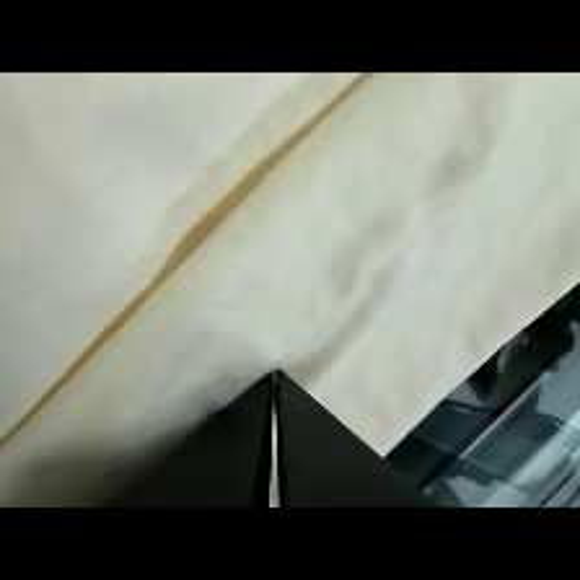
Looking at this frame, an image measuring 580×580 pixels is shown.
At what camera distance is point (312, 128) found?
0.364 feet

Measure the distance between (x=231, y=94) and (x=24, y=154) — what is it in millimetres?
33

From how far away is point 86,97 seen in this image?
3.46 inches

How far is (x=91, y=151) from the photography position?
0.09 m

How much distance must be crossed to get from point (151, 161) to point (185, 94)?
12 mm

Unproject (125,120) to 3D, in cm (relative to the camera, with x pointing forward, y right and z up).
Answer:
(9.3, -2.2, 2.7)

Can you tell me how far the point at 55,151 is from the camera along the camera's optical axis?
90 millimetres

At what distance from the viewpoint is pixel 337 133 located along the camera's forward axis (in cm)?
11.5

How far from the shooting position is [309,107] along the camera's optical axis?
108mm

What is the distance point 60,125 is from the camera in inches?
3.48

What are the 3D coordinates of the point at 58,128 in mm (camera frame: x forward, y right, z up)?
(88, -30, 24)

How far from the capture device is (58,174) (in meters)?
0.09

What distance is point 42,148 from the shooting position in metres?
0.09

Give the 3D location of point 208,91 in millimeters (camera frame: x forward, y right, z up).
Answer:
(97, -10, 32)

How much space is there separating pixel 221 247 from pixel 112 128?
0.101 feet
